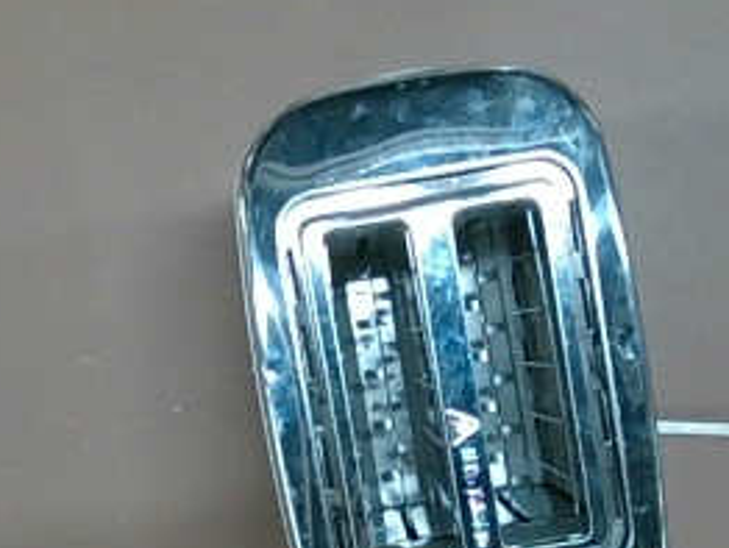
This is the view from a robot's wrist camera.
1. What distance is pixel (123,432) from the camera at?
601 mm.
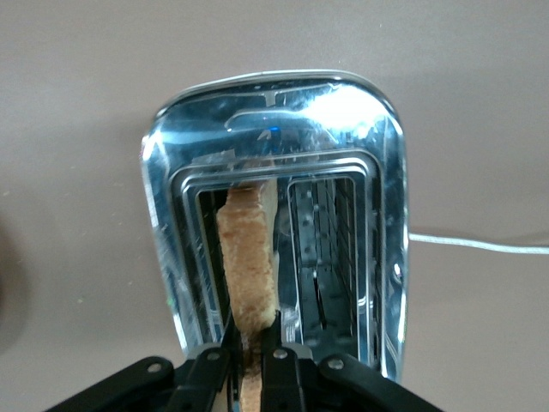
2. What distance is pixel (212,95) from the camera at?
175 mm.
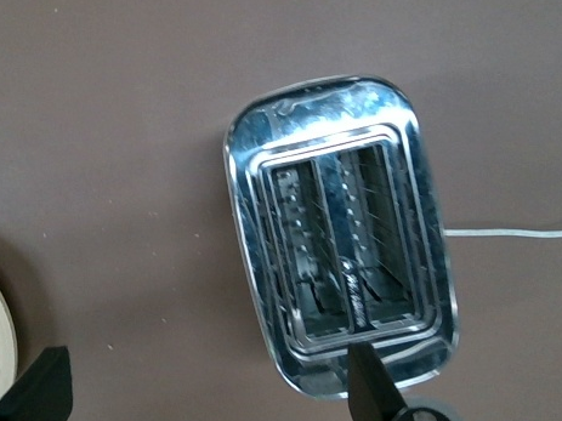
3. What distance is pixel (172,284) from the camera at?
549 mm.
